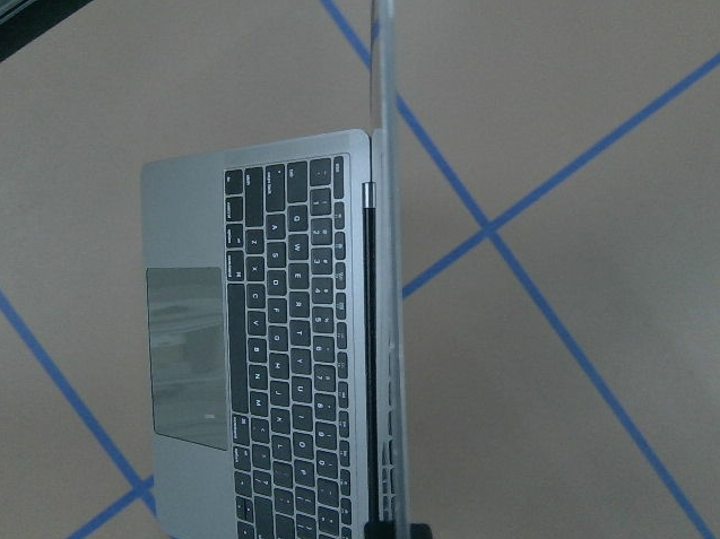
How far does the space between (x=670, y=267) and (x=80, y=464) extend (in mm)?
598

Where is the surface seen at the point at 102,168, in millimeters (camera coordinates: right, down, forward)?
(-241, -94, 491)

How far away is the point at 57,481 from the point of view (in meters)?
0.480

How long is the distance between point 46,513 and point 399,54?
544 mm

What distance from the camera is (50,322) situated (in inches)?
19.05

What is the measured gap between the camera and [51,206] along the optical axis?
0.487 m

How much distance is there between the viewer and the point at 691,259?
524mm

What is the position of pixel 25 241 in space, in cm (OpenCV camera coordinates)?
(-31.0, -2.6, 48.4)

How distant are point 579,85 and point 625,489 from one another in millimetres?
403

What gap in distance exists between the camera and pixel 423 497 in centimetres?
50.1

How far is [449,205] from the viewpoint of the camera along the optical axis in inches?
20.11

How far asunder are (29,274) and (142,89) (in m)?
0.201

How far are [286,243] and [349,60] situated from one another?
0.860 ft

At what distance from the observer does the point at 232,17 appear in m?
0.503

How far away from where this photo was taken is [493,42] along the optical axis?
51.8 centimetres

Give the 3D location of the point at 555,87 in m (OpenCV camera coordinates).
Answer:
(0.194, -0.180, 0.521)

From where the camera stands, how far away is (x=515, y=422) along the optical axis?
0.509 m

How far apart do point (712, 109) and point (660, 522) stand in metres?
0.417
